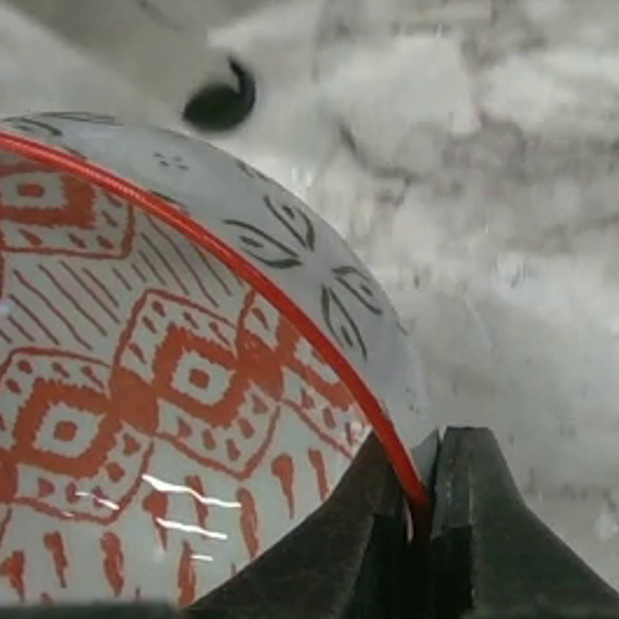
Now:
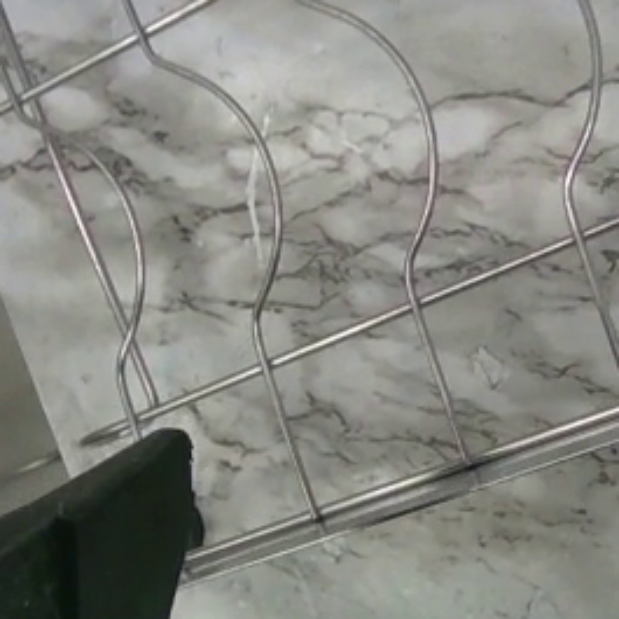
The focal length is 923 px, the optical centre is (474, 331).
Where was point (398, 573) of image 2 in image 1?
[582, 288]
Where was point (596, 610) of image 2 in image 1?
out of view
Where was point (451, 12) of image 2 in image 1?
out of view
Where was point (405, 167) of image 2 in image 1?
out of view
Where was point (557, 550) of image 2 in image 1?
out of view
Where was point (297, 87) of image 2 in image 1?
out of view
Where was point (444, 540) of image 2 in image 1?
out of view
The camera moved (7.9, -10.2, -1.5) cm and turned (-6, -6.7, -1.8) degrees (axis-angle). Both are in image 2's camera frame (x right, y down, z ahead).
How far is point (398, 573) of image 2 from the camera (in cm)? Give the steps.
Match in image 1: (582, 288)
Lens distortion: small
Corrected for the turn = (582, 288) rotated by (6, 6.7, 1.8) degrees = (698, 194)
Parallax in y = 194 - 573 = -379 px
Pixels from centre = 194 - 331 = -137 px
Depth = (focal length * move down - pixels from centre * move ahead) / parallax = (923 * (-10.2) - (-137) * (-1.5)) / (-379) = (-9414.6 - 205.5) / (-379) = -9620.1 / (-379) = 25.4 cm
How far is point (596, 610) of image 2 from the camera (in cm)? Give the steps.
Match in image 1: out of view, so can't triangulate
Depth ≈ 24.0 cm
